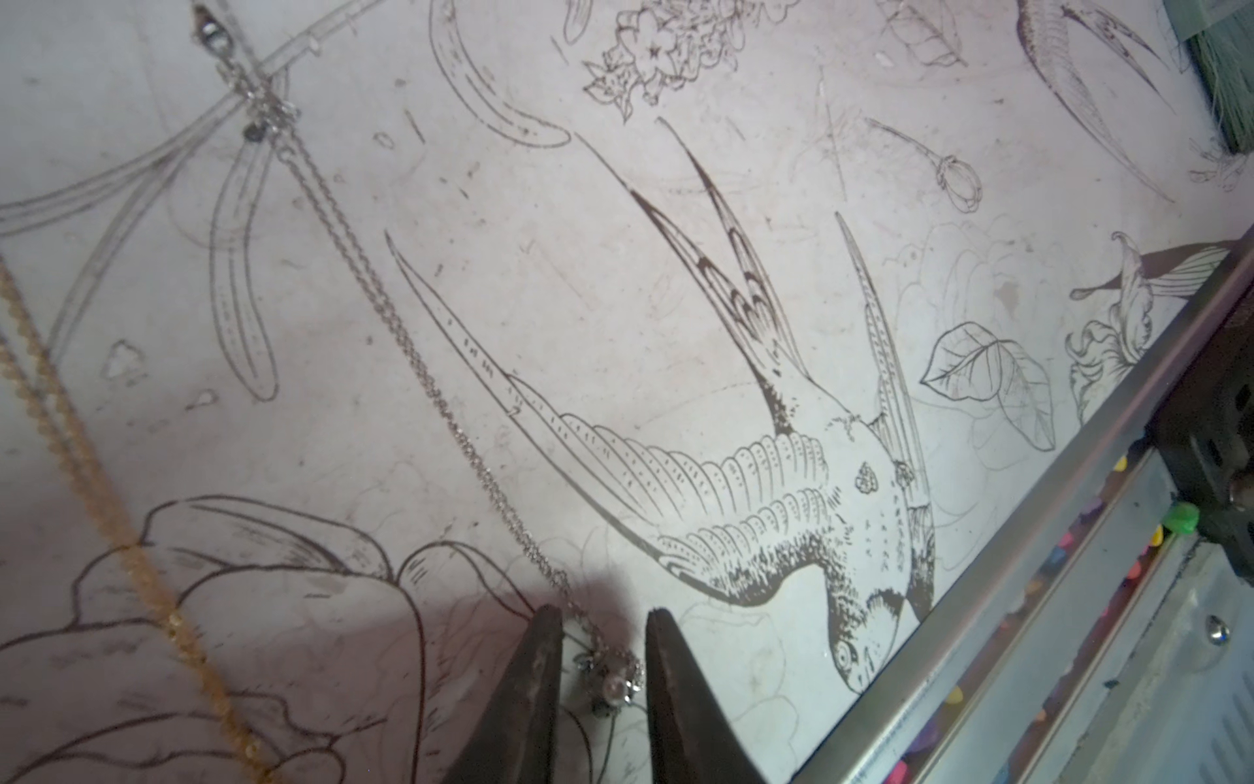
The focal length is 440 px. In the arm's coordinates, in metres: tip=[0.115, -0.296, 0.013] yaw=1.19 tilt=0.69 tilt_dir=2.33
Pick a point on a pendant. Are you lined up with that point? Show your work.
Pendant: at (614, 682)
Where the gripper would land if lowered straight down: (597, 620)
Gap right in the picture ≈ 0.004 m
Gap up in the picture ≈ -0.013 m
Picture right, in the arm's axes = (cos(yaw), sin(yaw)) = (cos(1.19), sin(1.19)) = (0.372, 0.928)
Picture up, in the arm's axes = (-sin(yaw), cos(yaw)) = (-0.928, 0.372)
Move = gap right · picture right + gap up · picture up = 0.004 · (0.372, 0.928) + (-0.013) · (-0.928, 0.372) = (0.014, -0.001) m
Goal = tip + move = (0.115, -0.296) + (0.014, -0.001) = (0.129, -0.297) m
Distance to move = √(0.014² + (-0.001)²) = 0.014 m
Lined up (within 0.02 m)? 0.014 < 0.02, so yes
